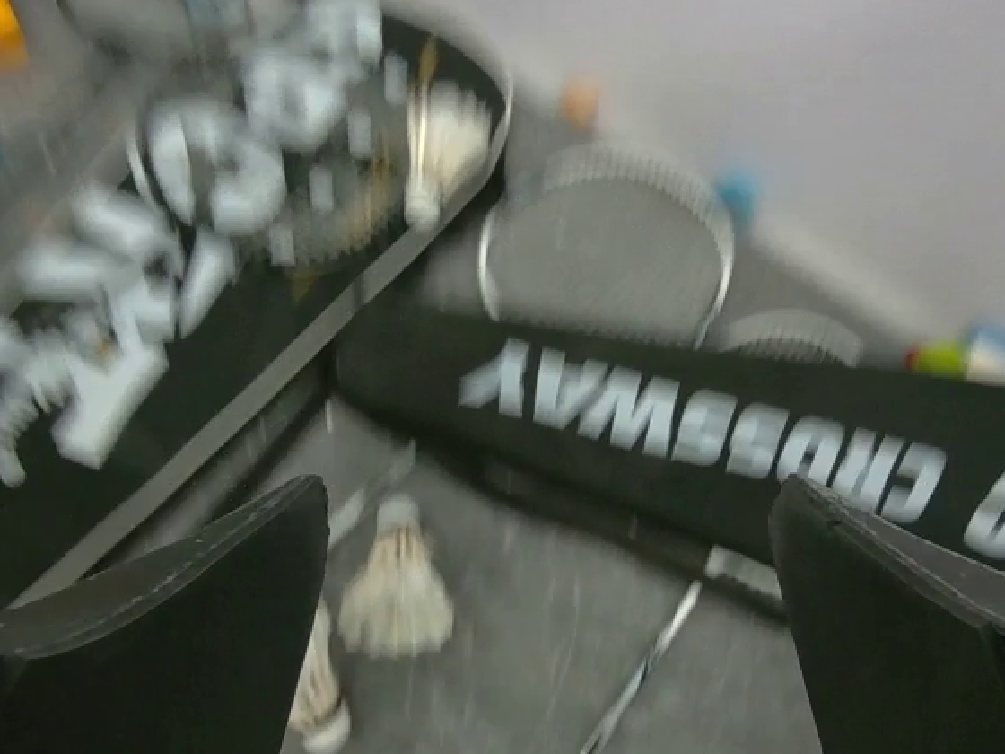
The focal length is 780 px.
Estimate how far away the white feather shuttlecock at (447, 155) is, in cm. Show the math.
Actual size ≈ 5.8 cm
Endpoints: (412, 155), (484, 157)
Size in pixels = √((484 - 412)² + (157 - 155)²) = 72 px
Depth = focal length · actual size / size in pixels = 780 · 5.8 / 72 = 62.8 cm
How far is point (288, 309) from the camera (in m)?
0.53
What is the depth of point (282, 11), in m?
0.65
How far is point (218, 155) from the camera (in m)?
0.57
